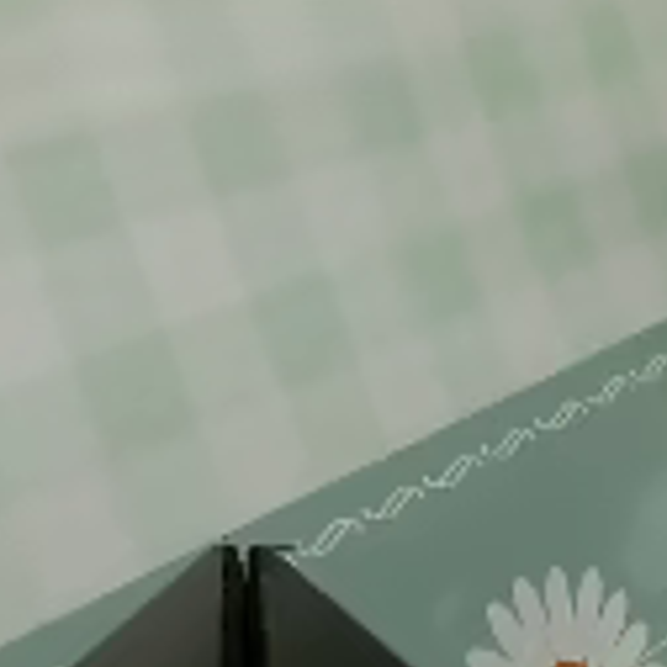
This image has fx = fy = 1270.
Looking at the spot at (97, 119) and the spot at (569, 389), the one further back is the spot at (569, 389).
The spot at (113, 558) lies at roughly 42.4 cm from the camera.
Measured from the camera, the spot at (156, 108) is 46.8 cm away.
In camera coordinates, the spot at (373, 283) has a depth of 51.1 cm.
From the viewpoint of this photo, the spot at (606, 526) is 56.3 cm away.
